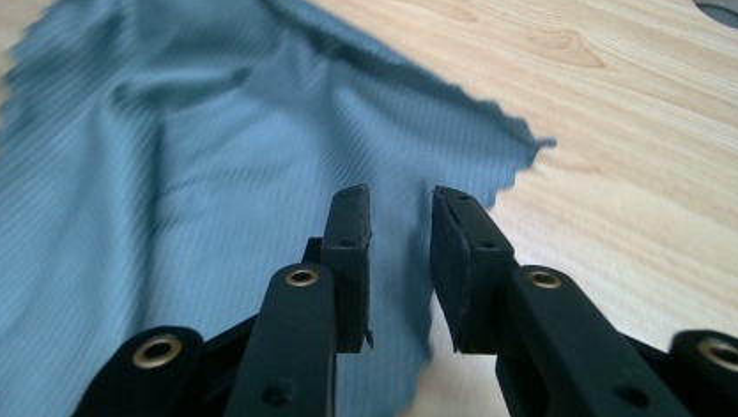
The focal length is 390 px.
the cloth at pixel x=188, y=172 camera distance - 15.7cm
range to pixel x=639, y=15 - 20.3cm
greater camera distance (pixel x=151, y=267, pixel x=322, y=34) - pixel x=322, y=34
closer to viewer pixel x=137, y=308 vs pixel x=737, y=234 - pixel x=137, y=308
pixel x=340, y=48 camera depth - 18.6cm
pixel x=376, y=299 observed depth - 12.2cm
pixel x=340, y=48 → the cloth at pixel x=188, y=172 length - 9.2cm
